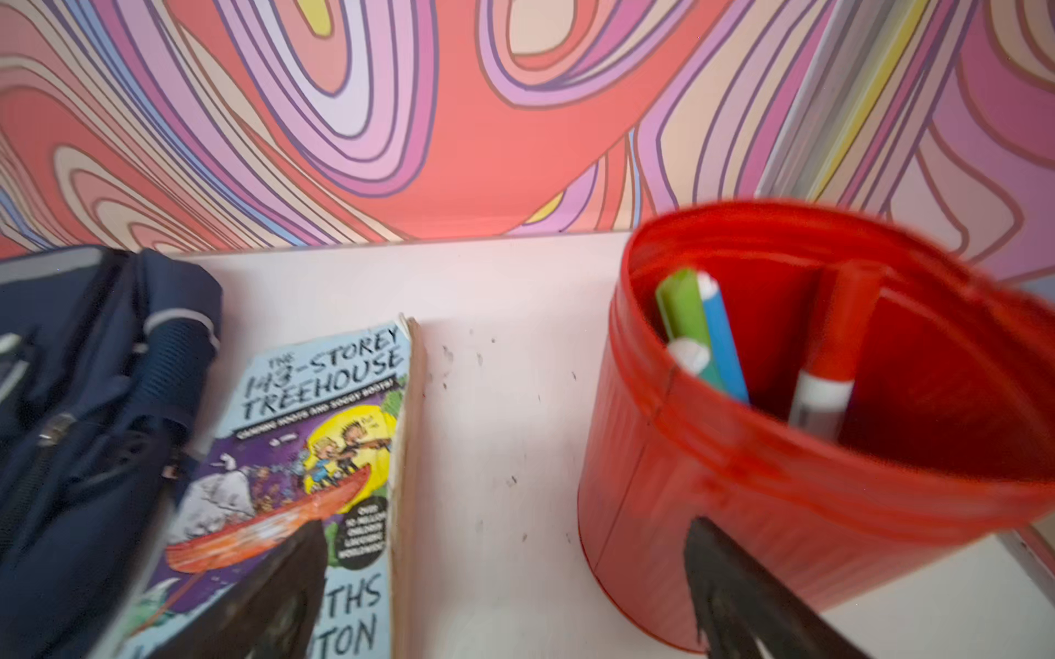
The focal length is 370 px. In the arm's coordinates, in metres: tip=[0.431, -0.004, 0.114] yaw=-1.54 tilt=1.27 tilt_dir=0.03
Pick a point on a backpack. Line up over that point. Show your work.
Backpack: at (107, 317)
Going straight down, the gripper lands at: (518, 633)
Offset right in the picture: about -0.298 m
Offset up in the picture: about 0.164 m
Picture right, in the arm's axes = (cos(yaw), sin(yaw)) = (cos(-1.54), sin(-1.54)) = (0.031, -1.000)
Picture up, in the arm's axes = (-sin(yaw), cos(yaw)) = (1.000, 0.031)
Move = offset right * picture right + offset up * picture up = -0.298 * (0.031, -1.000) + 0.164 * (1.000, 0.031) = (0.155, 0.303) m
Target = tip + move = (0.431, -0.004) + (0.155, 0.303) = (0.586, 0.299) m
Length of the move = sqrt(0.155^2 + 0.303^2) = 0.340 m
Lined up already (within 0.02 m)? 0.340 >= 0.02, so no
